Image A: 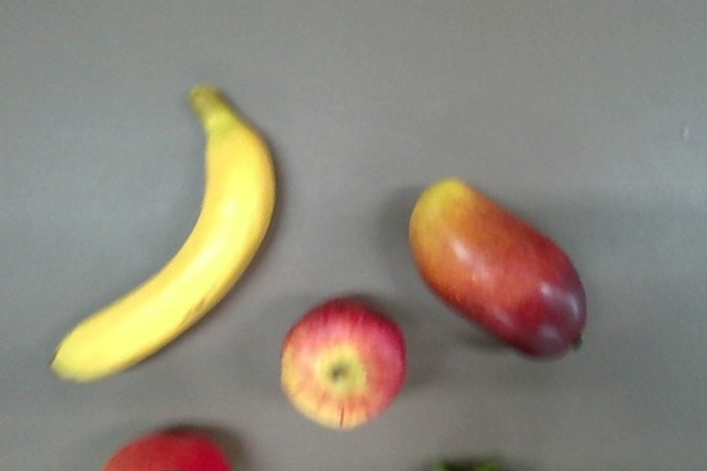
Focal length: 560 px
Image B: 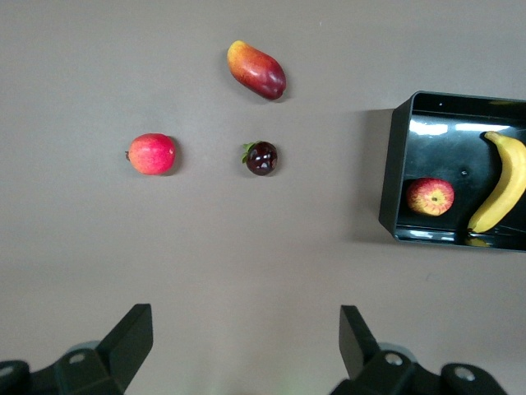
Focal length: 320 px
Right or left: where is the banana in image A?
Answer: left
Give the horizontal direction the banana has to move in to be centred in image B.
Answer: left
